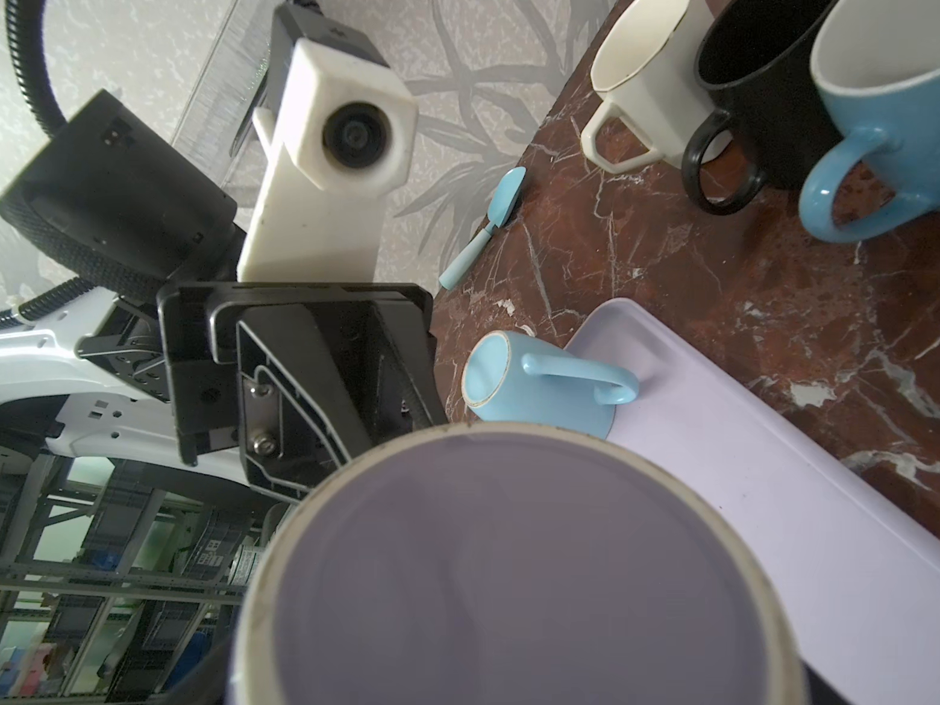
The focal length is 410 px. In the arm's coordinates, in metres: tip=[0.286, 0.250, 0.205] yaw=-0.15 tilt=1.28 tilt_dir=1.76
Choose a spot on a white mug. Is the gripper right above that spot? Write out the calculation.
White mug: pixel (646, 86)
Spot straight below the gripper: (787, 650)
Gap right in the image ≈ 0.067 m (measured parallel to the ground, though from here the point appears left of the landing spot)
Gap up in the image ≈ 0.303 m
Image right, in the arm's axes = (cos(yaw), sin(yaw)) = (cos(-0.15), sin(-0.15)) = (0.989, -0.149)
Image up, in the arm's axes = (-sin(yaw), cos(yaw)) = (0.149, 0.989)
Move = gap right · image right + gap up · image up = 0.067 · (0.989, -0.149) + 0.303 · (0.149, 0.989) = (0.111, 0.290) m
New position = tip + move = (0.286, 0.250) + (0.111, 0.290) = (0.397, 0.540) m
Distance to move = √(0.111² + 0.290²) = 0.311 m
Lined up (within 0.02 m)? 0.311 ≥ 0.02, so no
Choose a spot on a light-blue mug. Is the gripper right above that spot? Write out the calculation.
Light-blue mug: pixel (526, 382)
Spot straight below the gripper: (787, 650)
Gap right in the image ≈ -0.079 m
Gap up in the image ≈ 0.147 m
Image right, in the arm's axes = (cos(yaw), sin(yaw)) = (cos(-0.15), sin(-0.15)) = (0.989, -0.149)
Image up, in the arm's axes = (-sin(yaw), cos(yaw)) = (0.149, 0.989)
Move = gap right · image right + gap up · image up = -0.079 · (0.989, -0.149) + 0.147 · (0.149, 0.989) = (-0.056, 0.157) m
New position = tip + move = (0.286, 0.250) + (-0.056, 0.157) = (0.230, 0.407) m
Distance to move = √((-0.056)² + 0.157²) = 0.167 m
Lined up (within 0.02 m)? 0.167 ≥ 0.02, so no
